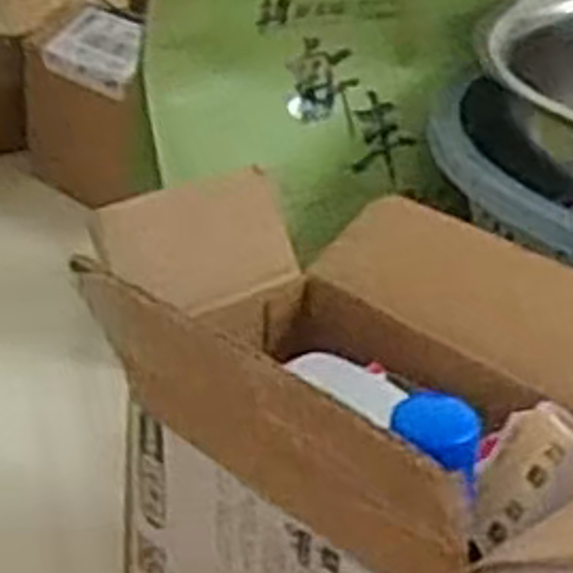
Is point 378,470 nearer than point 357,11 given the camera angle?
Yes

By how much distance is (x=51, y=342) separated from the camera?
0.620 meters

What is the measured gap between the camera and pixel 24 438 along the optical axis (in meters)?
0.554

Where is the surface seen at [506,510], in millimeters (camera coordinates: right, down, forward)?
(64, 65, 378)

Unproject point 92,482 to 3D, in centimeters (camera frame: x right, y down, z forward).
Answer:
(-8.1, 8.1, 53.3)

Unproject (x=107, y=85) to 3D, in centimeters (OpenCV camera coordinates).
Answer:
(-10.0, -11.2, 70.0)

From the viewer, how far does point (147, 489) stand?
0.427 m

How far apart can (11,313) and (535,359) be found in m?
0.312

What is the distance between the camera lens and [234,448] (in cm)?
37.7

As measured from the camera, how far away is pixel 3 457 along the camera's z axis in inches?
21.30

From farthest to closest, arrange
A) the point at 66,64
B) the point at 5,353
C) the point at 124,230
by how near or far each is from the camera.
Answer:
the point at 66,64 > the point at 5,353 > the point at 124,230

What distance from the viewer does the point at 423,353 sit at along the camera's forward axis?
17.16 inches

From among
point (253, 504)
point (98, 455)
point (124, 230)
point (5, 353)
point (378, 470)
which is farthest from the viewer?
point (5, 353)

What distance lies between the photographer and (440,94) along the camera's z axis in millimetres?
656

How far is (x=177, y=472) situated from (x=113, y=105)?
1.113ft

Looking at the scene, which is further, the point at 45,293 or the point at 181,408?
the point at 45,293

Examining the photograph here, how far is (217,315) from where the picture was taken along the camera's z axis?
0.450m

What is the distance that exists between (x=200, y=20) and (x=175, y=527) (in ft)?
0.805

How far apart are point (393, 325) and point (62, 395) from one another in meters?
0.199

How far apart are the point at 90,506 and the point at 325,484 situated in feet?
0.649

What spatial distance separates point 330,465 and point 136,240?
0.126 metres

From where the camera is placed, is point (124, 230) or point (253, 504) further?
point (124, 230)

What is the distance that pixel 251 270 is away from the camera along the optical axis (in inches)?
17.92
